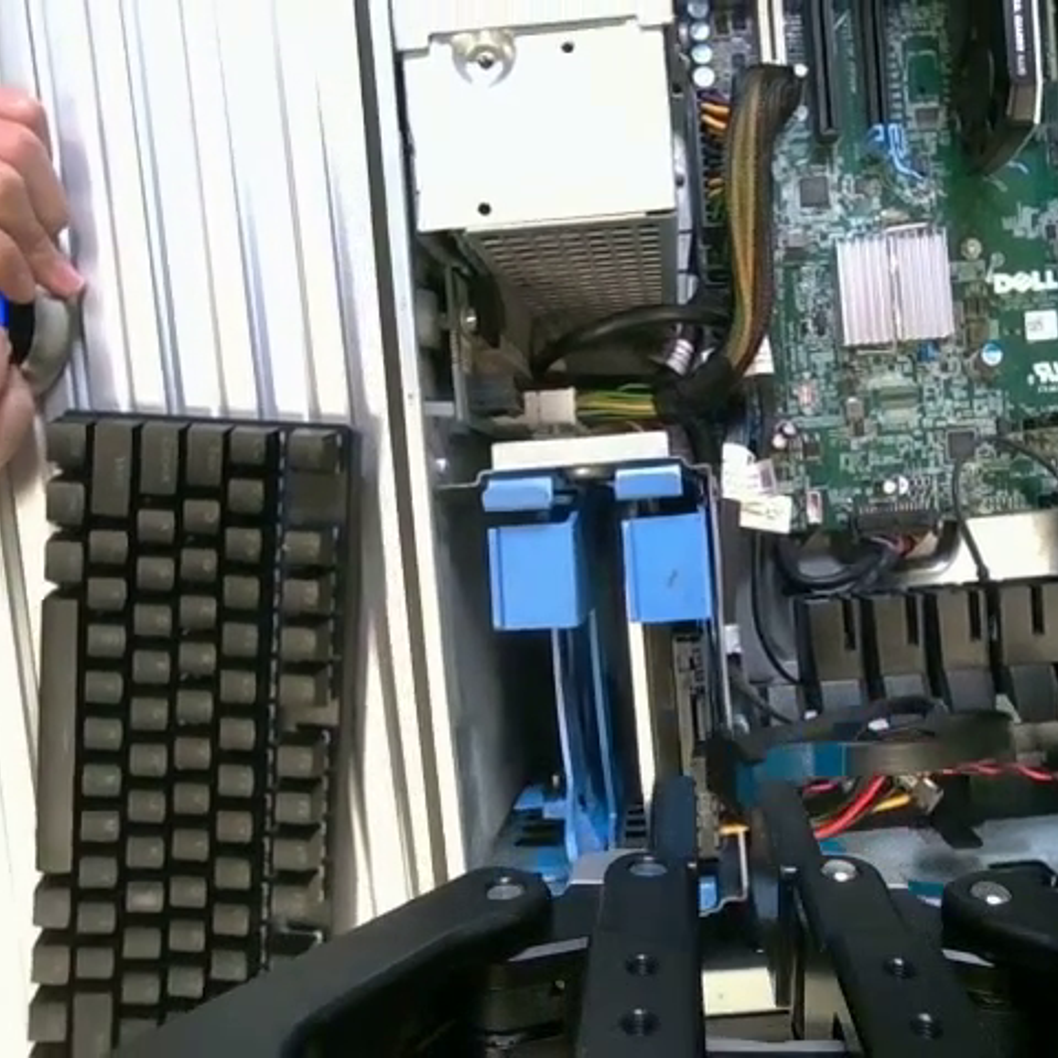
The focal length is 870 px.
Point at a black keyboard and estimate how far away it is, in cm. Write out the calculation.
Pixel: (188, 730)
Edges: (40, 733), (333, 742)
Size in pixels = sqrt((333 - 40)**2 + (742 - 733)**2) = 293 px
Actual size ~ 11.9 cm
Distance = focal length * actual size / size in pixels = 870 * 11.9 / 293 = 35.3 cm
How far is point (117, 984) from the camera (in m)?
0.360
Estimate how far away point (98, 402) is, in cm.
38.1
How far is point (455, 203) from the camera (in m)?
0.207
